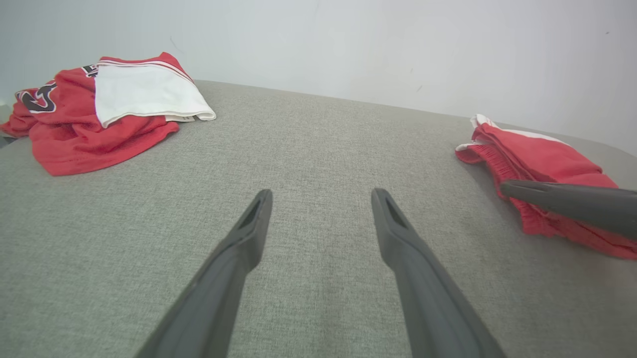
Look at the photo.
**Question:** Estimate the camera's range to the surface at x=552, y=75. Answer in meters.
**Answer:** 0.563

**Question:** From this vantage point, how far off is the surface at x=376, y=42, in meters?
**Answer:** 0.542

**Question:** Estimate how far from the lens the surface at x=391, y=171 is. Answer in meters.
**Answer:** 0.261

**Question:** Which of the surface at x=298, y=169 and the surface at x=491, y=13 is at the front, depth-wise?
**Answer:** surface at x=298, y=169

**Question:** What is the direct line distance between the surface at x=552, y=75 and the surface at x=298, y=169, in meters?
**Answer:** 0.727

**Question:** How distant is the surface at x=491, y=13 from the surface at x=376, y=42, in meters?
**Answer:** 0.251

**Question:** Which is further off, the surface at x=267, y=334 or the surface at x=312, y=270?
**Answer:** surface at x=312, y=270

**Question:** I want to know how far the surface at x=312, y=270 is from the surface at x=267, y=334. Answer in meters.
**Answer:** 0.049

